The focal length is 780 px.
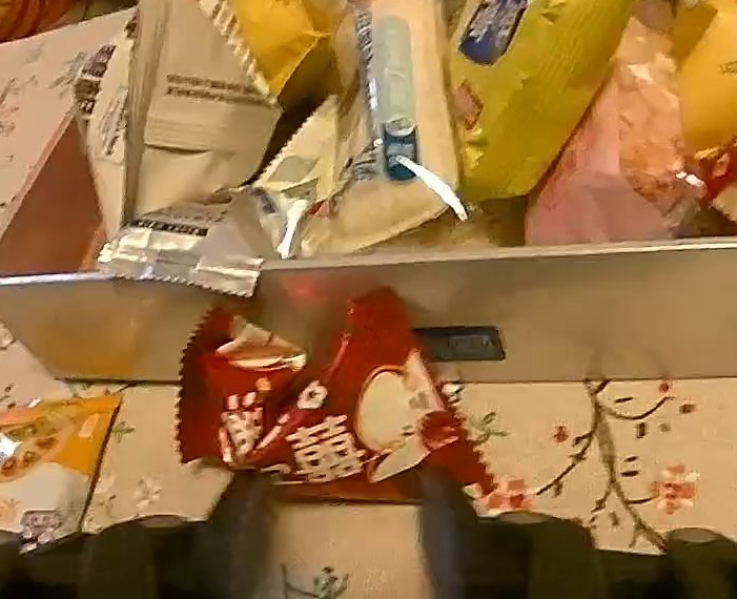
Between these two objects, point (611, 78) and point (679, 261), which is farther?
point (611, 78)

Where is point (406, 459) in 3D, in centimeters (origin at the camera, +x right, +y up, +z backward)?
(0.7, -3.1, -15.0)

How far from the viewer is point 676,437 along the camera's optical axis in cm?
16.4

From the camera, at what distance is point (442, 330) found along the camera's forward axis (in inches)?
6.74

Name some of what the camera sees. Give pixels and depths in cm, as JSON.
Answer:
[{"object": "red snack packet", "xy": [320, 406], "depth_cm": 15.8}]

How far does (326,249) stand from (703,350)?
9.2 centimetres

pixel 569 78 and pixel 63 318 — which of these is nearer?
pixel 569 78

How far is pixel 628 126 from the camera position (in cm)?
16.4

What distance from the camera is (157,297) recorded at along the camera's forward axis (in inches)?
7.17

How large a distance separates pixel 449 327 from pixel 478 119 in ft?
0.156

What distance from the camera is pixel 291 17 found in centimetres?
23.8

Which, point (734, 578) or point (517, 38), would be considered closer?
point (734, 578)

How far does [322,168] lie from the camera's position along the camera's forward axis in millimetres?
218

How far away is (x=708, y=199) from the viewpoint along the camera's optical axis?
0.514 ft

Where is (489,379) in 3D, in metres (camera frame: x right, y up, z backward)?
(0.029, -0.019, -0.184)

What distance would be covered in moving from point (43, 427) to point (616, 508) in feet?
0.513

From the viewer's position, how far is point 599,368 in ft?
0.569
